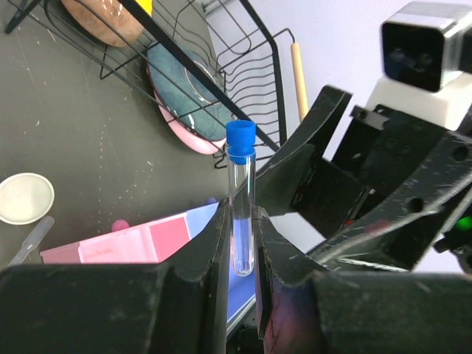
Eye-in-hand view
In the depth comparison of the small white cup-like dish and the blue cap near column 240, row 130, the closer one is the blue cap.
